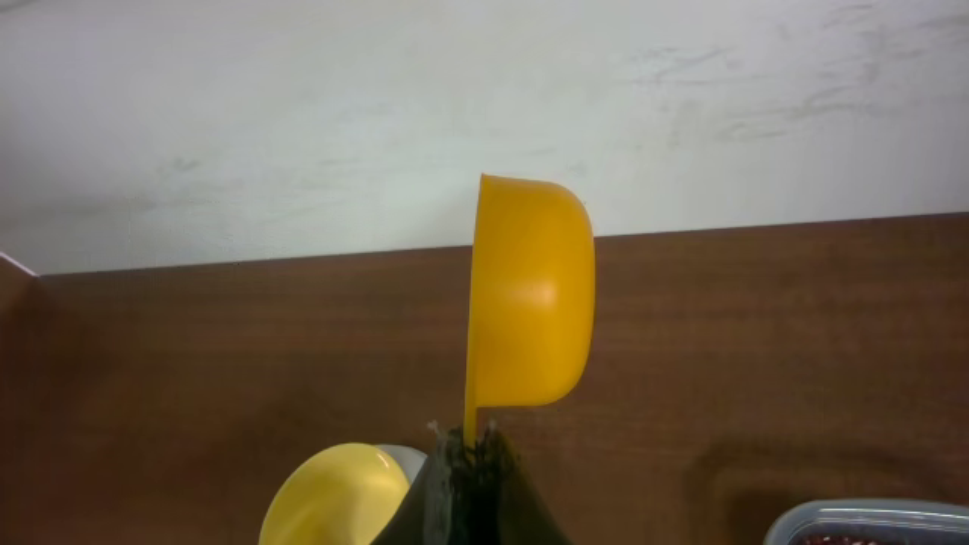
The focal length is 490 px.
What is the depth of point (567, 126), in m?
0.456
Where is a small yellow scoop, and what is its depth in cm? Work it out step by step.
Position in the image: (533, 262)
Edges: (526, 405), (538, 182)
Apparent size = sqrt((538 - 526)^2 + (405 - 182)^2) = 223 px
Real size ≈ 5.0 cm
Depth = focal length * real size / apparent size = 490 * 5.0 / 223 = 11.0 cm
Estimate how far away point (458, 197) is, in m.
0.551
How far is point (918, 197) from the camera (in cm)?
44.7
